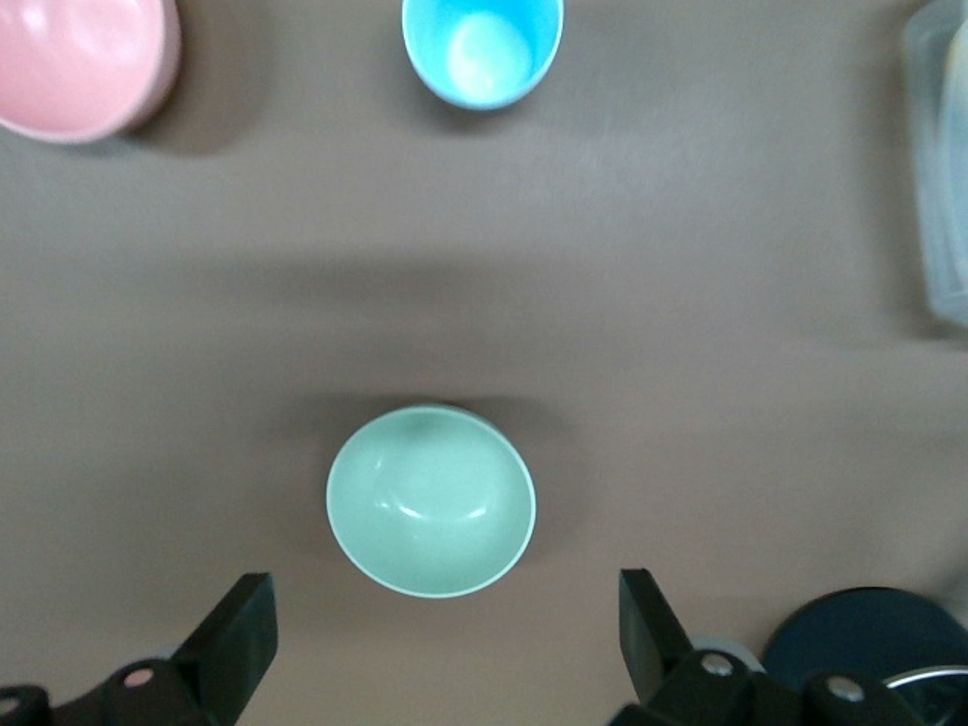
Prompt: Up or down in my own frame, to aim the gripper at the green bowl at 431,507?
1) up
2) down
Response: 2) down

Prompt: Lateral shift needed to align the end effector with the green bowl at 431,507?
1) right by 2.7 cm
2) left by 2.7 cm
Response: 2) left by 2.7 cm

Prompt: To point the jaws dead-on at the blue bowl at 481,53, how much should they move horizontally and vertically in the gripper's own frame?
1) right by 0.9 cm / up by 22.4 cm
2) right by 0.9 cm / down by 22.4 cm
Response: 1) right by 0.9 cm / up by 22.4 cm

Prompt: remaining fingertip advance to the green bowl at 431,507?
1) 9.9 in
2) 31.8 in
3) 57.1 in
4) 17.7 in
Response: 1) 9.9 in

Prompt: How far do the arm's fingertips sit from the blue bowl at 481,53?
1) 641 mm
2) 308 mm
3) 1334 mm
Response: 2) 308 mm

